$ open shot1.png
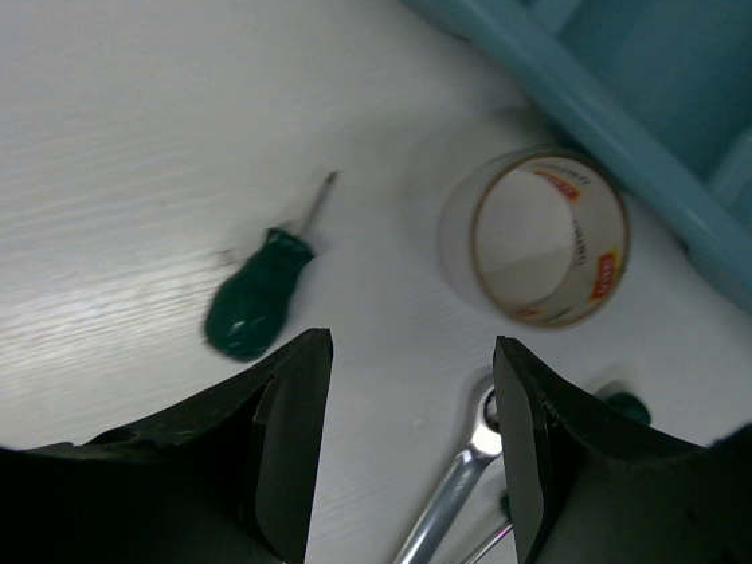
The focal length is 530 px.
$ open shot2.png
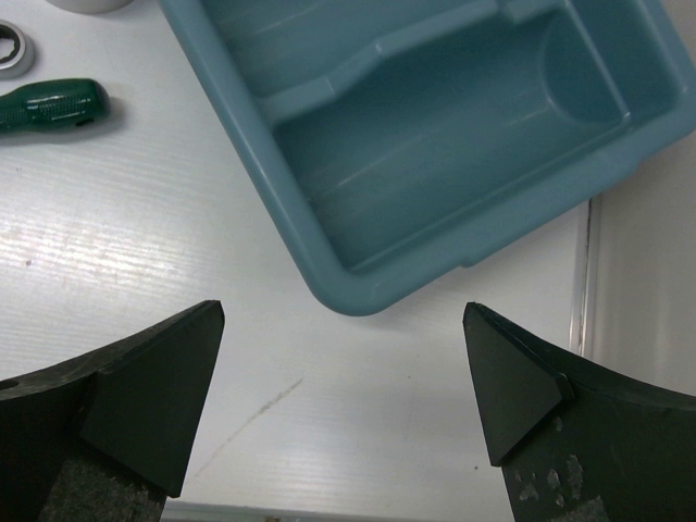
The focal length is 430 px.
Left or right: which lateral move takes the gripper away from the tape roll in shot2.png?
Right

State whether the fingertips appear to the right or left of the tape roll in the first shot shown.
Left

